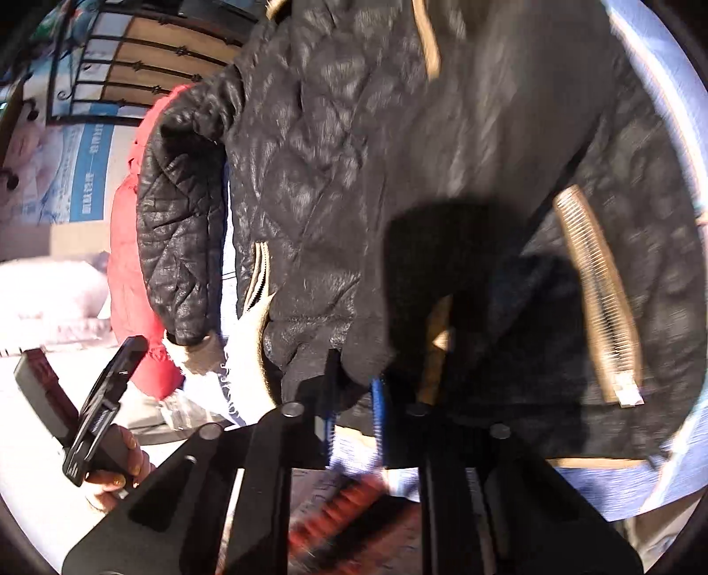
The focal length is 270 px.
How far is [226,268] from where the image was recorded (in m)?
0.35

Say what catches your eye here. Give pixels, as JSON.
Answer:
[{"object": "jacket", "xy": [398, 155]}]

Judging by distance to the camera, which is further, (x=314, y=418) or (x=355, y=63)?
(x=355, y=63)

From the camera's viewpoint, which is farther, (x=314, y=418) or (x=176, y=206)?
(x=176, y=206)

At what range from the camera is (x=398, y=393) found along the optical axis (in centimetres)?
8.4

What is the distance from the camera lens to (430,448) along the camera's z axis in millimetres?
60

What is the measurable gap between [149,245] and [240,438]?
13.30 inches

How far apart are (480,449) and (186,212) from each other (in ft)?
1.19

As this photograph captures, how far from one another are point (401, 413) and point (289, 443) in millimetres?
33

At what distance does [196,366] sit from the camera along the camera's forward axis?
361 millimetres

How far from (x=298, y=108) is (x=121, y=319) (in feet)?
1.60

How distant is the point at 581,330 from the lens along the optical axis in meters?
0.10

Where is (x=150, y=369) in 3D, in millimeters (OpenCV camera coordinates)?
(-405, 158, 419)

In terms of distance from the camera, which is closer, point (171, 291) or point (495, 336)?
point (495, 336)

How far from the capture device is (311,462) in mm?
61

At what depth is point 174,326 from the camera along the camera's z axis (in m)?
0.33

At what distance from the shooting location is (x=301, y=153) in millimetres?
200

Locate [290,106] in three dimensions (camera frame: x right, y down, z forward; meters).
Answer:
(-0.054, -0.161, 0.193)
